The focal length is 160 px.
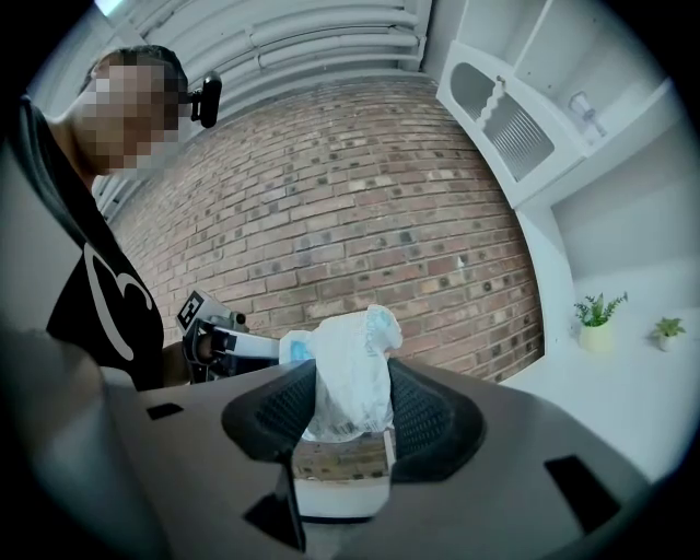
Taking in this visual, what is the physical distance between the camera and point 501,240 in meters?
0.513

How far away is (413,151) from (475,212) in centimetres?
36.1

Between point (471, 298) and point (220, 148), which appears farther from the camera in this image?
point (220, 148)

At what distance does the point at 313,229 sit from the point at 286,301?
0.264m

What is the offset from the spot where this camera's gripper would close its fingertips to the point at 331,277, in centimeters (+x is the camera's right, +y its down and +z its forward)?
(-5.6, -5.9, 42.4)

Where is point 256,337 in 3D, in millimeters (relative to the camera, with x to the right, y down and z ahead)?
(-116, 71, 181)

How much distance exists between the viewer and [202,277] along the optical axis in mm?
561

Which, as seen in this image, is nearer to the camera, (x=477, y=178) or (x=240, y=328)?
(x=240, y=328)

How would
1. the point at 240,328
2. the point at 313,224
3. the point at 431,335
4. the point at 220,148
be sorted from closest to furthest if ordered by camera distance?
the point at 240,328 < the point at 431,335 < the point at 313,224 < the point at 220,148

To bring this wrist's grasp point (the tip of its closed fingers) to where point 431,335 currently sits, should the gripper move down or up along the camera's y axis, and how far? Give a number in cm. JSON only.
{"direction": "down", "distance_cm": 12.7}

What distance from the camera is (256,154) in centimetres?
62.7

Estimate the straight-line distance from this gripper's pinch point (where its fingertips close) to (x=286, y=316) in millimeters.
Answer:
472

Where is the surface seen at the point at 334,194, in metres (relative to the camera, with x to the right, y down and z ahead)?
(-0.064, -0.313, 0.570)

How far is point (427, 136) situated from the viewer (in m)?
0.591

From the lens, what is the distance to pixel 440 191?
1.805 ft

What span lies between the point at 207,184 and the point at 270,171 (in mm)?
399

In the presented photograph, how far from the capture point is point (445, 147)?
0.578 meters

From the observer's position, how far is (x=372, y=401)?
0.082m

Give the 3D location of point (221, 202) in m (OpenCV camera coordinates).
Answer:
(-0.590, -0.347, 0.602)

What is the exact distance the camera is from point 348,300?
518 mm

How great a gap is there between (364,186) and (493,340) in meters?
0.737

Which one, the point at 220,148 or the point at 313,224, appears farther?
the point at 220,148

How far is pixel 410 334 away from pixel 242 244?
685 millimetres

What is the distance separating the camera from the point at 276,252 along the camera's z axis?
0.553 meters

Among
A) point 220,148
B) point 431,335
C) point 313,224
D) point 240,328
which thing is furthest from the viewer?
point 220,148

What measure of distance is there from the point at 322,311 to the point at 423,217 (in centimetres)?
47.6

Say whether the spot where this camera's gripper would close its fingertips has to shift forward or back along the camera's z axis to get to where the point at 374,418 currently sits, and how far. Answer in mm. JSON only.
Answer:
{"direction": "back", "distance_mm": 26}
